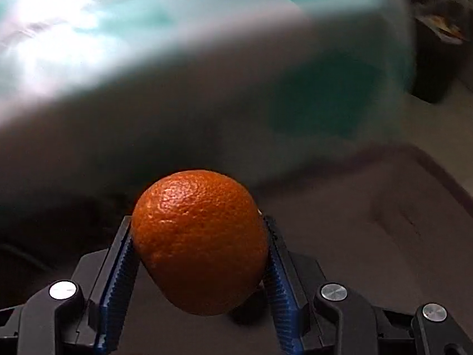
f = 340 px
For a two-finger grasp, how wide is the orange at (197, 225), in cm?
around 3.6 cm
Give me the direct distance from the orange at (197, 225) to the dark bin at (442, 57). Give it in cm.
around 100.9 cm
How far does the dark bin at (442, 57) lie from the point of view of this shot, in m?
around 0.774 m
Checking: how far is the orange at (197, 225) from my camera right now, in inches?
around 3.5 in
